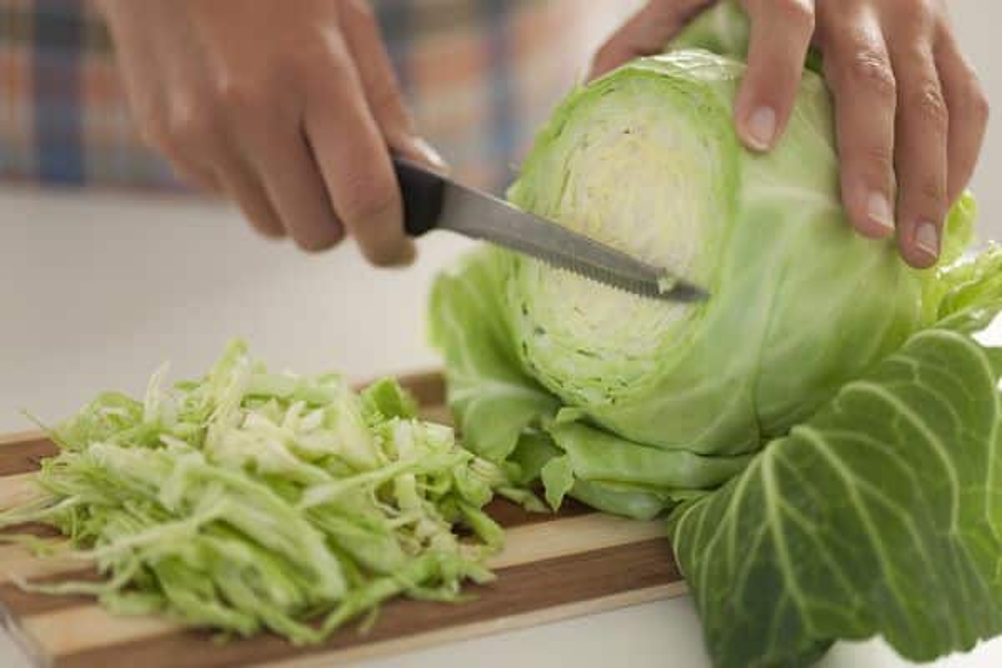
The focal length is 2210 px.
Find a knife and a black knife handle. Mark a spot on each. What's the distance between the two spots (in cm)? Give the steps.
Knife: at (526, 236), depth ≈ 75.7 cm
Black knife handle: at (420, 196), depth ≈ 78.4 cm
Difference across the image ≈ 4.1 cm
Depth difference = 78.4 - 75.7 = 2.7 cm
Distance = √(difference across the image² + depth difference²) = √(4.1² + 2.7²) = 4.9 cm
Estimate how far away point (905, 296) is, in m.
0.739
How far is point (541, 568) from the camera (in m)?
0.706
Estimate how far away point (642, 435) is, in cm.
74.2
